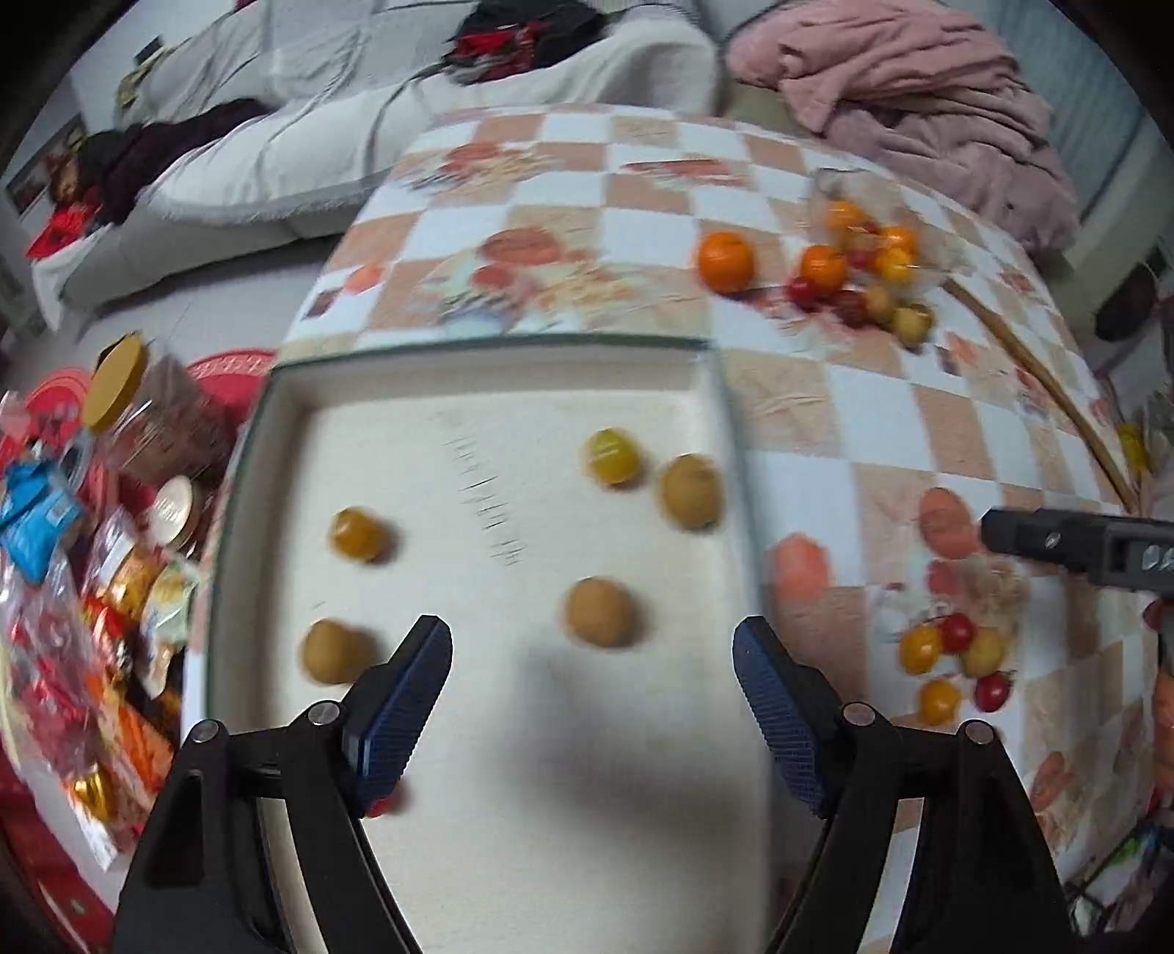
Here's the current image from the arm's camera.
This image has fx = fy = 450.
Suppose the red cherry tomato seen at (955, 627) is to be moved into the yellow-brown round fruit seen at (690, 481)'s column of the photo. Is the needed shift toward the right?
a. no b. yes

a

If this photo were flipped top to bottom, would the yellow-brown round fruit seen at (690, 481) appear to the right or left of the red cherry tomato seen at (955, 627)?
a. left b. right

a

